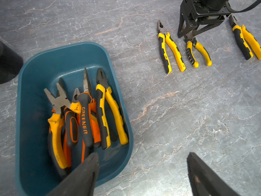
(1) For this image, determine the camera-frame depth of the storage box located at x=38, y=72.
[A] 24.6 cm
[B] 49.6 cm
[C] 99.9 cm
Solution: A
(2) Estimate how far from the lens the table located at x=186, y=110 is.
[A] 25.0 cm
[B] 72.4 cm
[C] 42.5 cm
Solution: A
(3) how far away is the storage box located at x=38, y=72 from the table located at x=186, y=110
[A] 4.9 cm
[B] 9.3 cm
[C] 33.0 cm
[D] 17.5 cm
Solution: C
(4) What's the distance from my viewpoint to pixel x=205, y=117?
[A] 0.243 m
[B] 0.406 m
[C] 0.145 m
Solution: A
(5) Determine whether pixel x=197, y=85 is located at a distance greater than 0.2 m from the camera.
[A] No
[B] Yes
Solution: B
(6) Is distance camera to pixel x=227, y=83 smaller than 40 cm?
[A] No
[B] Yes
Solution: B
